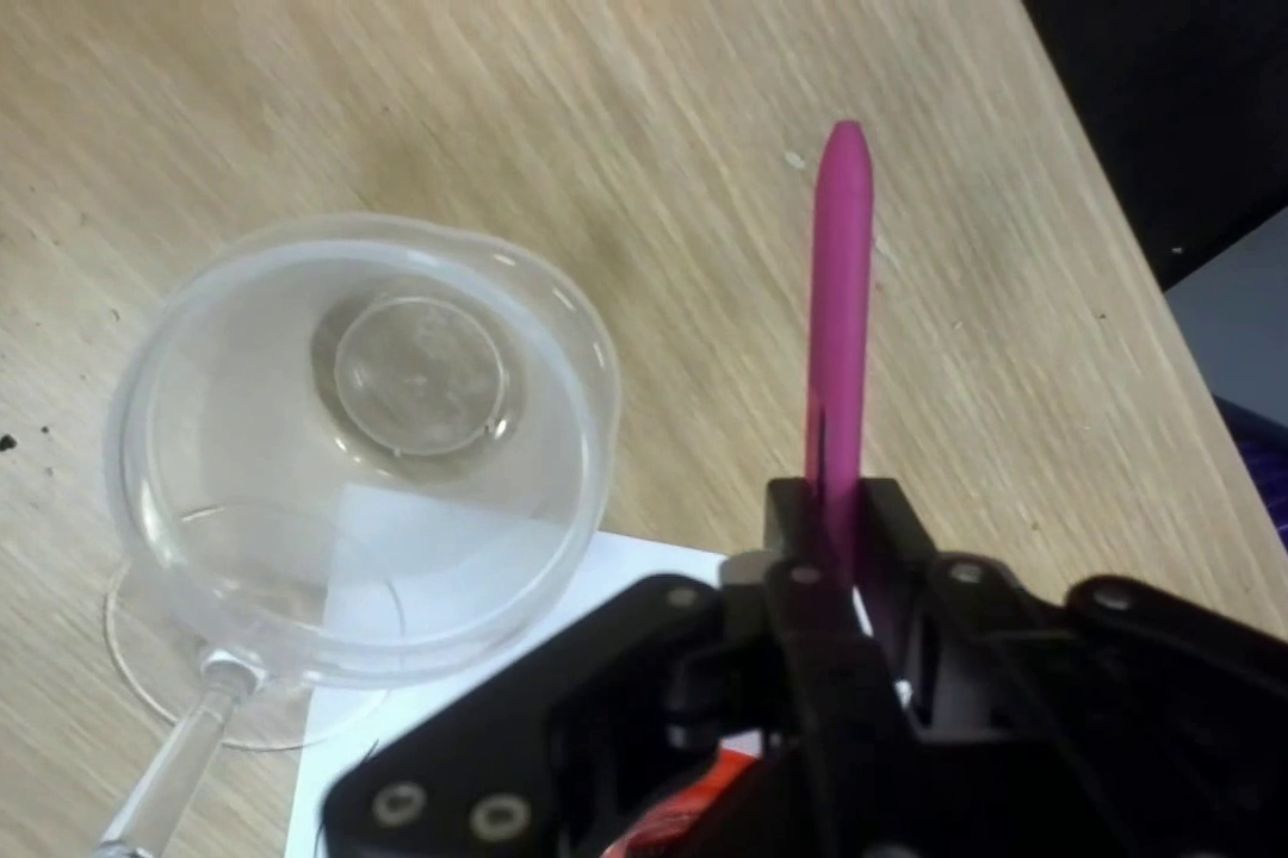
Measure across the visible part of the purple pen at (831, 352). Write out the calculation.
Actual size ≈ 1.0 cm
Endpoints: (808, 352), (866, 354)
Apparent size = √((866 − 808)² + (354 − 352)²) = 58 px
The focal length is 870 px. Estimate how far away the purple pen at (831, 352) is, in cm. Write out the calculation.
Depth = focal length × actual size ÷ apparent size = 870 × 1.0 ÷ 58 = 15.0 cm
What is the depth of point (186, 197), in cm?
21.2
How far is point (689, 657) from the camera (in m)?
0.12
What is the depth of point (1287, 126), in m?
1.07
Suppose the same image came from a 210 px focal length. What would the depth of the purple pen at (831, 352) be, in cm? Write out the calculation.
Depth = focal length × actual size ÷ apparent size = 210 × 1.0 ÷ 58 = 3.6 cm
